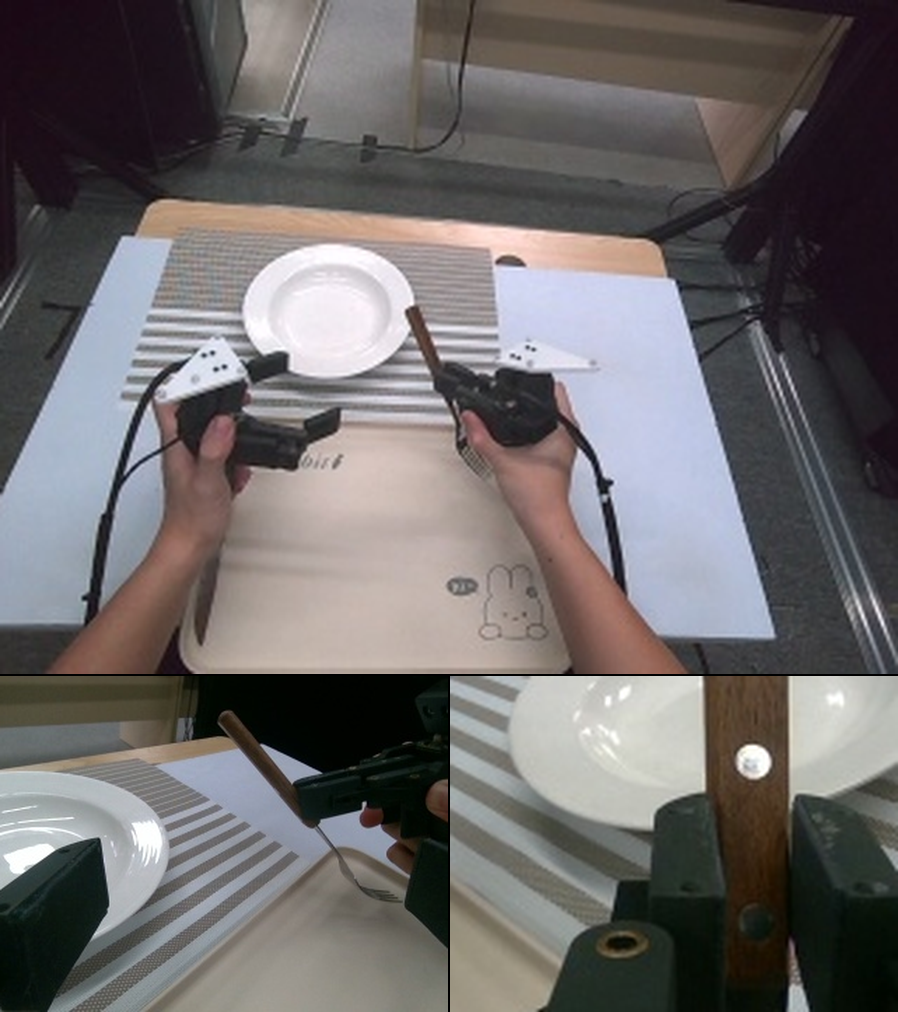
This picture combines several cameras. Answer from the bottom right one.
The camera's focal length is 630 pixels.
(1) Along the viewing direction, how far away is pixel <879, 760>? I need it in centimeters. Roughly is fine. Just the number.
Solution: 21
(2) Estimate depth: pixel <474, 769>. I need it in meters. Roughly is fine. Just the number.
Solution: 0.34
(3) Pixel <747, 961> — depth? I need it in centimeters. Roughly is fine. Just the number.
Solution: 10
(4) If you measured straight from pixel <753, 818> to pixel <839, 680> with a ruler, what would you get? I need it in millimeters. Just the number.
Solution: 229
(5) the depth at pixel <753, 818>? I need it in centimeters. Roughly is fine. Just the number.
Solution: 10
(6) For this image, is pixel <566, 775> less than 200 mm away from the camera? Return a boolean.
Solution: false
